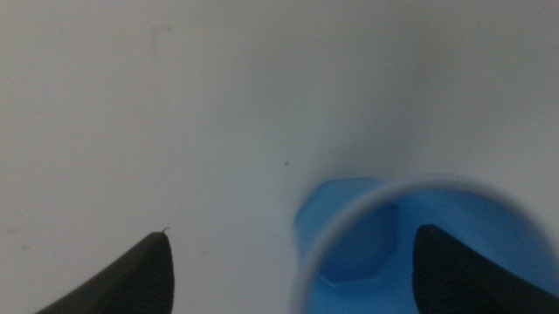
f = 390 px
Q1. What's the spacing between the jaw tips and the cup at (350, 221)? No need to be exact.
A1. 6 centimeters.

